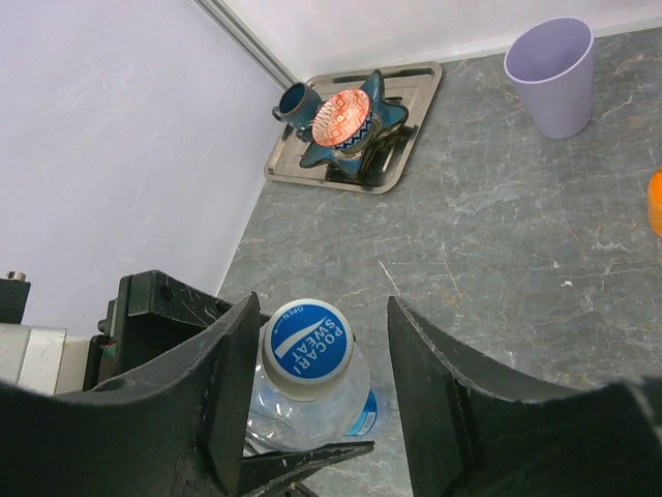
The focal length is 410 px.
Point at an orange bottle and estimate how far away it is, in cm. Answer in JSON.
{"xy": [656, 181], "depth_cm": 37.0}
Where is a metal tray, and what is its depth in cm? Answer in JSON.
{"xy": [412, 83], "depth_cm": 71.8}
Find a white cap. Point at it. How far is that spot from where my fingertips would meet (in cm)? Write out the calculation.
Where the fingertips would meet: pixel (323, 305), depth ~ 14.9 cm
White cap: pixel (308, 339), depth ~ 13.1 cm
Ahead = object depth - fingertip depth = 13.1 - 14.9 = -1.8 cm
Right of the fingertips ~ -0.5 cm
Down from the fingertips ~ 0.8 cm
Distance = sqrt(ahead**2 + right**2 + down**2) = sqrt((-1.8)**2 + (-0.5)**2 + 0.8**2) = 2.0 cm
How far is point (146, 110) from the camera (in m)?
0.74
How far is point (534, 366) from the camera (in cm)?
44.3
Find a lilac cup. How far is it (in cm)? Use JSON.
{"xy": [548, 64], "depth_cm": 48.5}
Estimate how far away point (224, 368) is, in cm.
9.6
